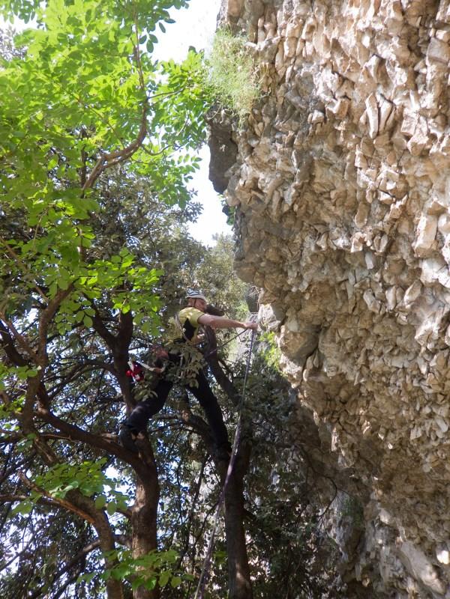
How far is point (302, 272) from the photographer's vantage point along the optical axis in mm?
5219

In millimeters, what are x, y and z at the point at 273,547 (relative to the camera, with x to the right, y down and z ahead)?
(597, 3066, 6852)

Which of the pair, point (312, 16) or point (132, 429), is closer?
point (312, 16)

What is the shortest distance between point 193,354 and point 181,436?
223 centimetres

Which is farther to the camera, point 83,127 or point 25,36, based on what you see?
point 83,127

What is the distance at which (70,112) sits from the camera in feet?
14.4

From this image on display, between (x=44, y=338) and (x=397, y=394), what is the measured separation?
311 cm

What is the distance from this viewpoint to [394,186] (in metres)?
4.00

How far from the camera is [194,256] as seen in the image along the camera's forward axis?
26.3 feet

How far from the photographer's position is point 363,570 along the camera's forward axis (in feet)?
21.7

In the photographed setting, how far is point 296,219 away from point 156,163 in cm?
246

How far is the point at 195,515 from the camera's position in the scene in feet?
25.0

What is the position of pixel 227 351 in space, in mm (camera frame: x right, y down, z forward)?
(43, 850, 9062)

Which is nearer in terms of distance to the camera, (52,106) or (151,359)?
(52,106)

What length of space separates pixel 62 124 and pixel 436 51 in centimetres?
299

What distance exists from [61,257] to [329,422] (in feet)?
10.9

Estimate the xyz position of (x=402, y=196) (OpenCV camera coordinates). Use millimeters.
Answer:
(1287, -748, 4031)

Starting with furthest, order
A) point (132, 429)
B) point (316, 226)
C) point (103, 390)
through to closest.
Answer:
point (103, 390) → point (132, 429) → point (316, 226)

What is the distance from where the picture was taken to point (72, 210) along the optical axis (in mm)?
4473

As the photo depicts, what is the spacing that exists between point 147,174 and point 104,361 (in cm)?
255

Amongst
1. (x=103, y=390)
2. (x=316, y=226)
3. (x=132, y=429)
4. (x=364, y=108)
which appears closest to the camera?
(x=364, y=108)

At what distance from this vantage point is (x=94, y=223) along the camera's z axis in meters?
6.52

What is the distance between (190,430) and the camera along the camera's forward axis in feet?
24.5
